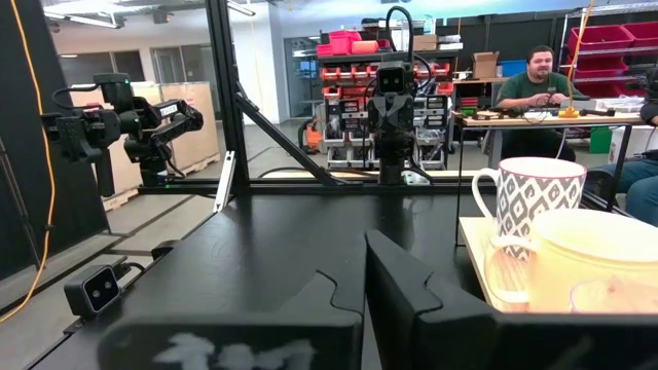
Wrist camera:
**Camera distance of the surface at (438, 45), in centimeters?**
201.8 centimeters

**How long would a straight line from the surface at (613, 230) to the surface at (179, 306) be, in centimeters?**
44.2 centimeters

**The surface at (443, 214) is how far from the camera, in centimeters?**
60.9 centimeters

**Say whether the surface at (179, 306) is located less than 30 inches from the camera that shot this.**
Yes

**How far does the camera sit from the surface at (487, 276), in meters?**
0.340 meters

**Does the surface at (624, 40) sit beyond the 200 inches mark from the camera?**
No

